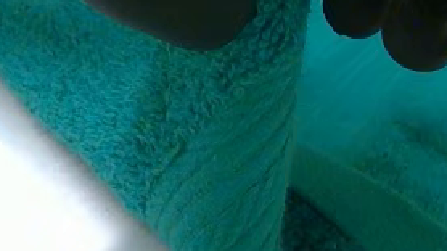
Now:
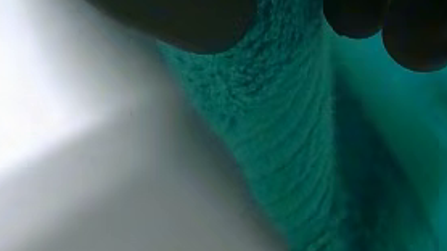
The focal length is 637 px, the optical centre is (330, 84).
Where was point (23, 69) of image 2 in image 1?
out of view
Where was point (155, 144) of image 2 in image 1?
out of view
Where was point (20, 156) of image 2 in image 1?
out of view
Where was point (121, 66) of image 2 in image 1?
[100, 204]
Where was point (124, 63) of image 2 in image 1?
[103, 200]
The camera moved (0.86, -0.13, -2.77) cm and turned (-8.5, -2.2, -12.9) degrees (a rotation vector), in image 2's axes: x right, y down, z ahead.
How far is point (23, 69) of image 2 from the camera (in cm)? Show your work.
In image 1: out of view, so can't triangulate
Depth by eye ~ 18.2 cm
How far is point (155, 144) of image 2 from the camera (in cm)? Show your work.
In image 1: out of view, so can't triangulate
Depth by eye ~ 18.5 cm
